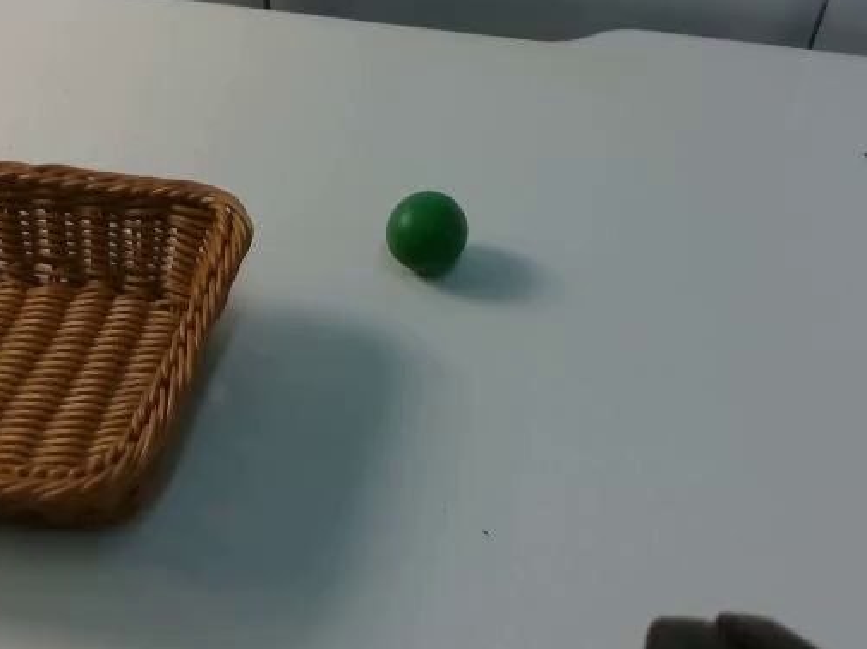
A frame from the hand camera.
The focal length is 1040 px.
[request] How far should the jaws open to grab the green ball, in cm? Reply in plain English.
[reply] Around 4.2cm across.
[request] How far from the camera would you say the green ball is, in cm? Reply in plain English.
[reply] Depth: 54.7cm.
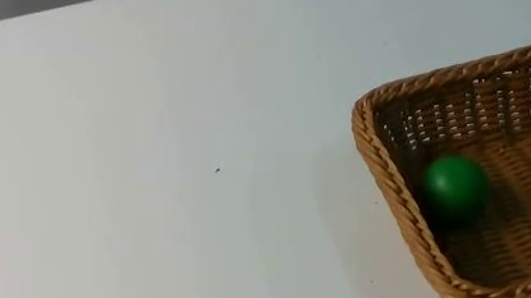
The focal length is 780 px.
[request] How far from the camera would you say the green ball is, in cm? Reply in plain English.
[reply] Depth: 49.5cm.
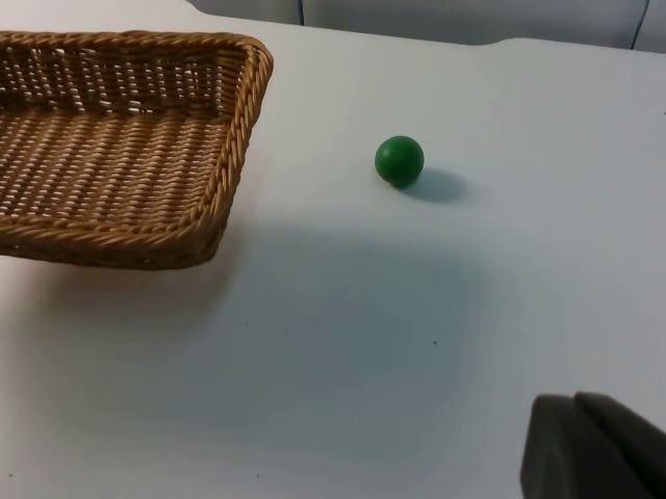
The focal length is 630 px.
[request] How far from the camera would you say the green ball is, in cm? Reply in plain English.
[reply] Depth: 54.7cm.
